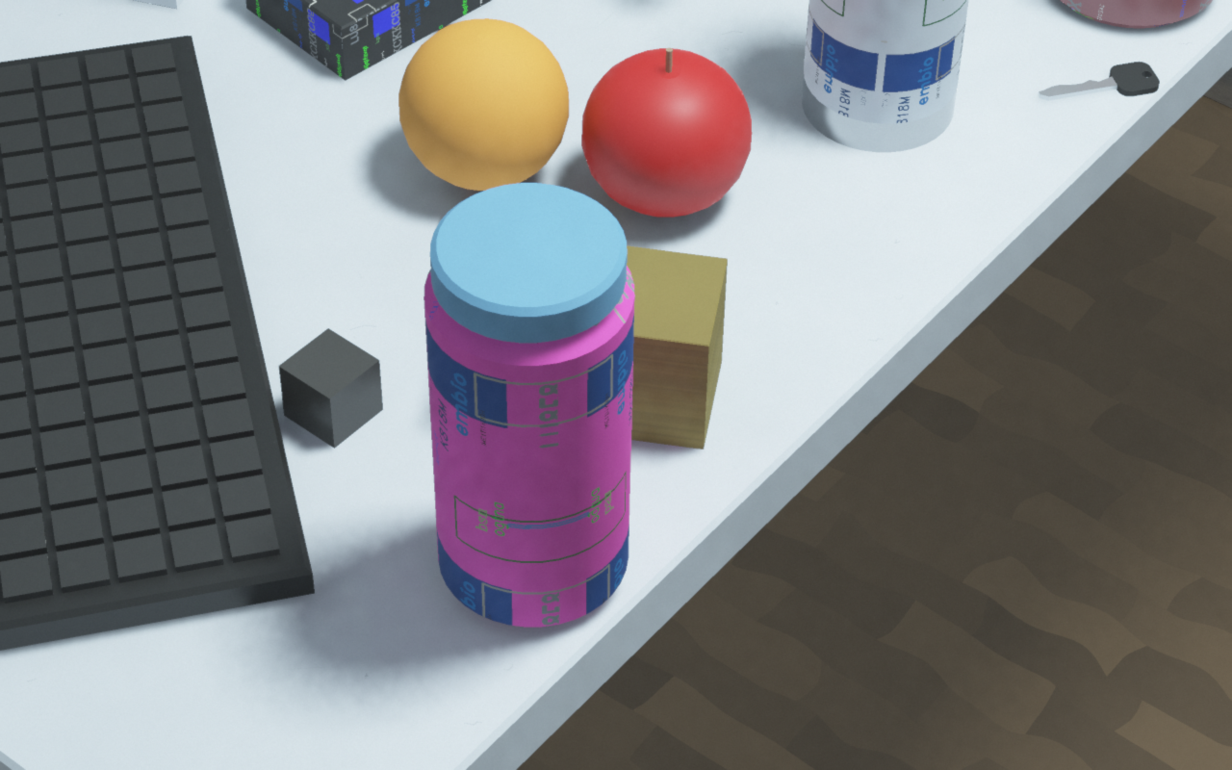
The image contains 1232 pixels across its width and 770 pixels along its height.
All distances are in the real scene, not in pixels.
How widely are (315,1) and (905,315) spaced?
0.281m

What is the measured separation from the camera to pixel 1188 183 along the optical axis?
2312 mm

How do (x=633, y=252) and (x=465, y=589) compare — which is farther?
(x=633, y=252)

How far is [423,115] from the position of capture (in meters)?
1.013

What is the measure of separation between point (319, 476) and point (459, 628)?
0.086 metres

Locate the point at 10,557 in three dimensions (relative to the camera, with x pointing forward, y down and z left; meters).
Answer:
(0.895, 0.058, 0.204)

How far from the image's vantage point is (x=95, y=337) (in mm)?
967

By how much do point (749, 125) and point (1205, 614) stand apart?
3.473 ft

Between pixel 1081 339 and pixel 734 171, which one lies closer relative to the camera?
pixel 734 171

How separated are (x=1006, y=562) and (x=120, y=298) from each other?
113.6 cm

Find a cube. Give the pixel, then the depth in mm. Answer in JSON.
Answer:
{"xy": [331, 387], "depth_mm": 939}

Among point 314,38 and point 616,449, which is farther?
point 314,38

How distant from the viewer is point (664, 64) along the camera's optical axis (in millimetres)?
1012

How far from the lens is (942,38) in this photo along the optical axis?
1039mm

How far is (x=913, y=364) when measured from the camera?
101.3cm

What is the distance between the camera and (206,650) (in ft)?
2.912

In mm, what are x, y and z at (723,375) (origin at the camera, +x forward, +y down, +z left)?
(981, -3, -40)

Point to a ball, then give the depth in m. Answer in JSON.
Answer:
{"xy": [483, 104], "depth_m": 1.004}

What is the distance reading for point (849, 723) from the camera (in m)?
1.895
